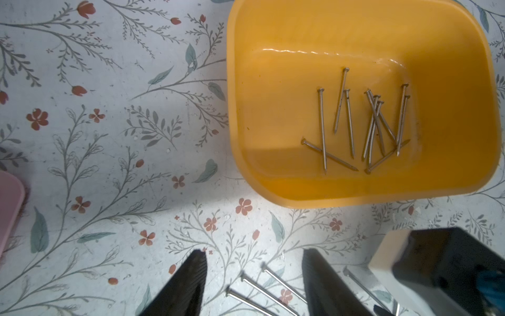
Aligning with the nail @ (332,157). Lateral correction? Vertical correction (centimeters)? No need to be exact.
Right by 9 cm, up by 0 cm
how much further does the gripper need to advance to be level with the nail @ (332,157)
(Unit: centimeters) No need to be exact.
~11 cm
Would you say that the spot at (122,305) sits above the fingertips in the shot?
No
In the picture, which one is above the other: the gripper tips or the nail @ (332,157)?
The nail @ (332,157)
